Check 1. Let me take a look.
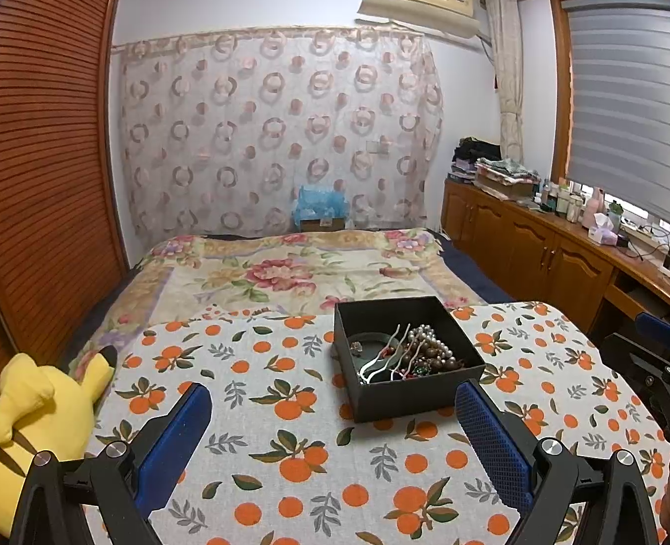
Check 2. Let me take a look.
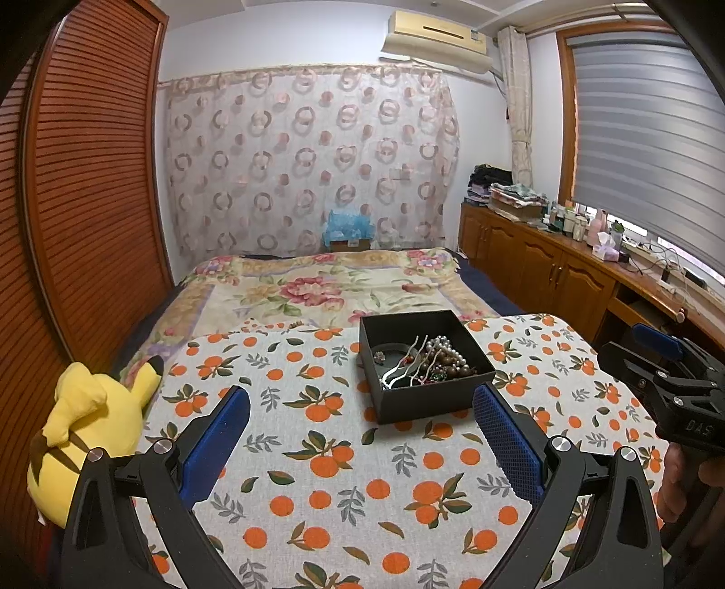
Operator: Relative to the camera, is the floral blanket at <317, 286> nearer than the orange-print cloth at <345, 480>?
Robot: No.
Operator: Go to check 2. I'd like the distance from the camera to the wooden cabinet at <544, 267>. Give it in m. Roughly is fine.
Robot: 1.4
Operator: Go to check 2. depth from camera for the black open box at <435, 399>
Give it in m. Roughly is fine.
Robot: 0.3
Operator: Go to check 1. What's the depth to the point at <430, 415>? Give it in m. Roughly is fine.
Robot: 0.3
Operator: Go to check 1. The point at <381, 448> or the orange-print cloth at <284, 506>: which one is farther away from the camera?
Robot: point at <381, 448>
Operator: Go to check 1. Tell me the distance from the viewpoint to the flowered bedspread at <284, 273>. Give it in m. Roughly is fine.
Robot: 1.2
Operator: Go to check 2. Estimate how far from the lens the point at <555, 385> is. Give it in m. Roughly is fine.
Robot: 0.3
